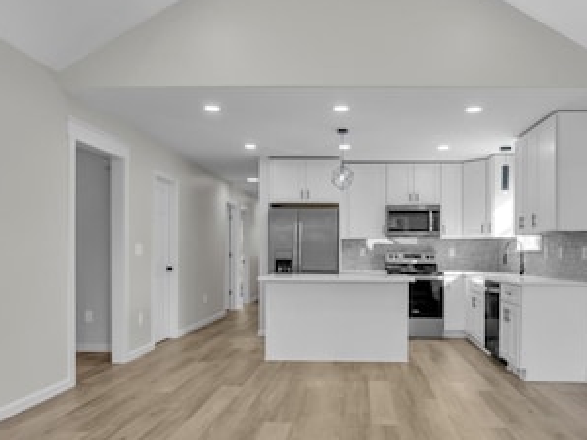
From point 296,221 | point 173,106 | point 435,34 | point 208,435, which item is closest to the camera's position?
point 208,435

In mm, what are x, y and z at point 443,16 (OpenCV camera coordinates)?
(1146, -1518, 4117)

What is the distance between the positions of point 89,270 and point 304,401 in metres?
3.32

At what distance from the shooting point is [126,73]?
173 inches

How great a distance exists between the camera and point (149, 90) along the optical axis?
14.6ft

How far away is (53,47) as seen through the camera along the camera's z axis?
13.8 ft

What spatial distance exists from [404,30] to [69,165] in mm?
2850

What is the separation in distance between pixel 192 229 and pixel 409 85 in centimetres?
453

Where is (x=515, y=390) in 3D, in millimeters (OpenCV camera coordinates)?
(1859, 1425, 4223)

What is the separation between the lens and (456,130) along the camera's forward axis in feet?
18.0

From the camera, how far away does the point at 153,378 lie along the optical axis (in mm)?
4816

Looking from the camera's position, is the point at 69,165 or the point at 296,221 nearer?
the point at 69,165

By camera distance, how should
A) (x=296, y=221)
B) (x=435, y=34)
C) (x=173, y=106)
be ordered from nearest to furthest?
1. (x=435, y=34)
2. (x=173, y=106)
3. (x=296, y=221)

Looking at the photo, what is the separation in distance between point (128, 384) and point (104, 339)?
1744 millimetres

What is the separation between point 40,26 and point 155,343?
3.75m

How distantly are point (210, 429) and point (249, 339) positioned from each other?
3600mm

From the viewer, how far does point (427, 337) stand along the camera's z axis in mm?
6960

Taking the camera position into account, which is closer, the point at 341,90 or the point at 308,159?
the point at 341,90

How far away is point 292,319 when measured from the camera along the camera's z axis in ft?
18.3

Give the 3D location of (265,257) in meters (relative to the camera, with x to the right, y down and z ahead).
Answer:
(-0.36, 0.53, 7.26)

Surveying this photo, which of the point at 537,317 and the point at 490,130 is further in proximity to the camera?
the point at 490,130

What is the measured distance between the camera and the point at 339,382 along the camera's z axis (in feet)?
15.0

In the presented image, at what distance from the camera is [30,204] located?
13.4ft
